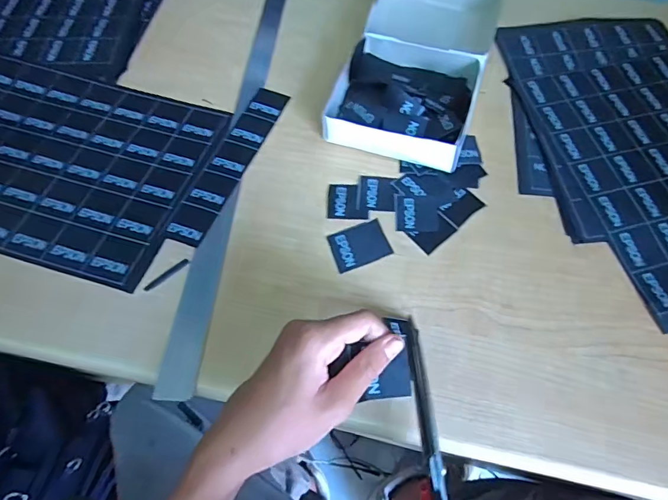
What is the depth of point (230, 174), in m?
0.443
